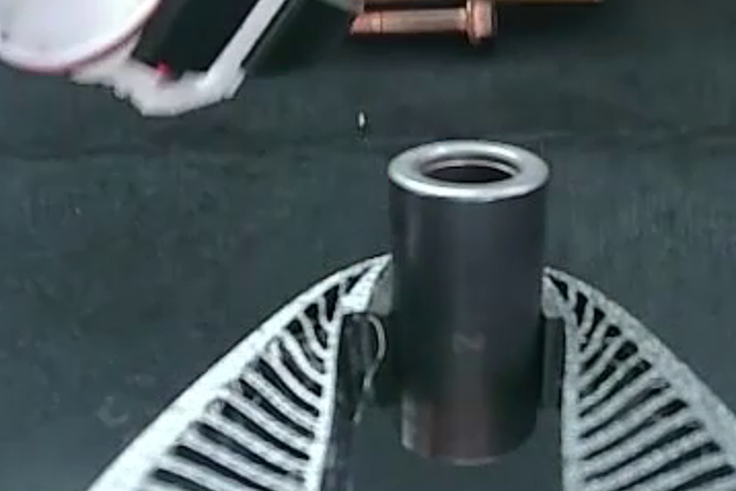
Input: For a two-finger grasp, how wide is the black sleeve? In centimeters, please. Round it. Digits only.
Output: 2
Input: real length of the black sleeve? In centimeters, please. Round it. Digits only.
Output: 4
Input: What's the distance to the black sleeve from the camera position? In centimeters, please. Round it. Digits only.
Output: 11
